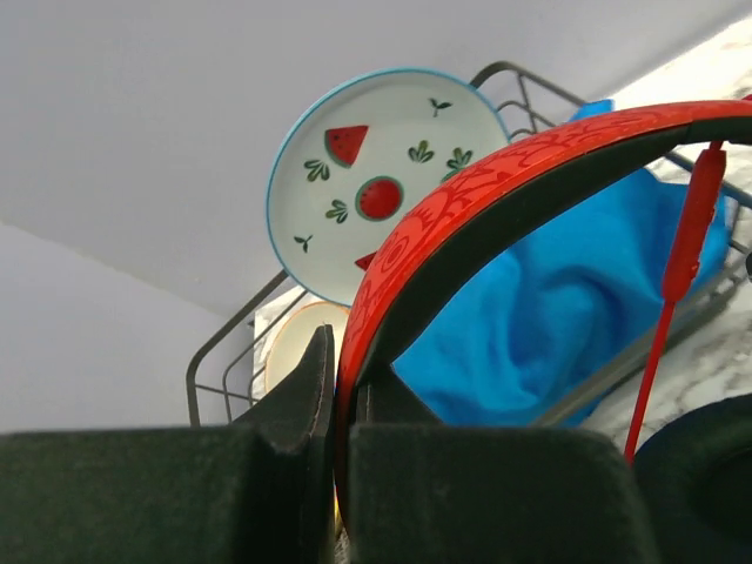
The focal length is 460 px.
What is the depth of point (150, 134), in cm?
40.5
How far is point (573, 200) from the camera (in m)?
0.09
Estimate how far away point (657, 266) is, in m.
0.24
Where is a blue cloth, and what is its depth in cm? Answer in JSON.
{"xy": [570, 294], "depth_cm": 24.6}
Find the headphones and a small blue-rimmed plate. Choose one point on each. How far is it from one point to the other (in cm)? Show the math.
Headphones: at (531, 181), depth ≈ 9.0 cm
Small blue-rimmed plate: at (390, 134), depth ≈ 34.5 cm
Gap in the image plane ≈ 9.6 cm
Depth gap = 34.5 − 9.0 = 25.5 cm
Total distance = √(gap in the image plane² + depth gap²) = √(9.6² + 25.5²) = 27.2 cm
